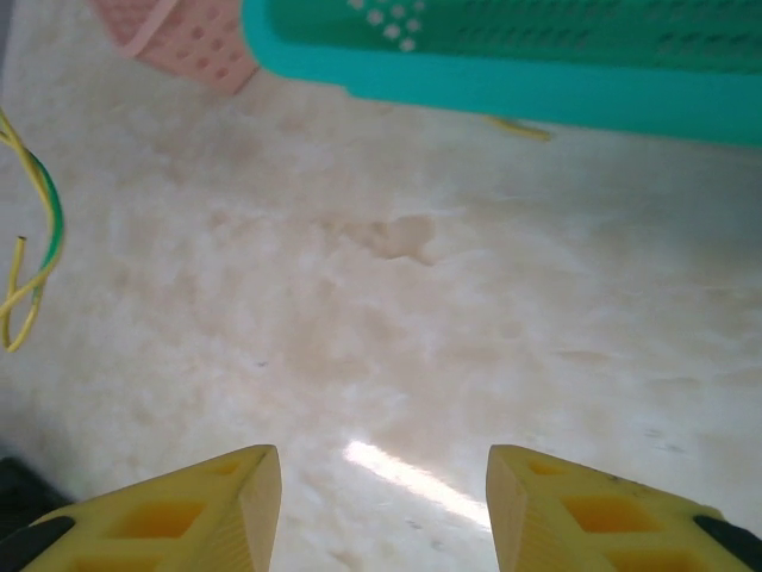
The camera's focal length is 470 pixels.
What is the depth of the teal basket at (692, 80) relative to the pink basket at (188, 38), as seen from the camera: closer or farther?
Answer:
closer
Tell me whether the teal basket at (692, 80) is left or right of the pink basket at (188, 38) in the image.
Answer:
right
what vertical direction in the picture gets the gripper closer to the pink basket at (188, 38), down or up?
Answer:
up
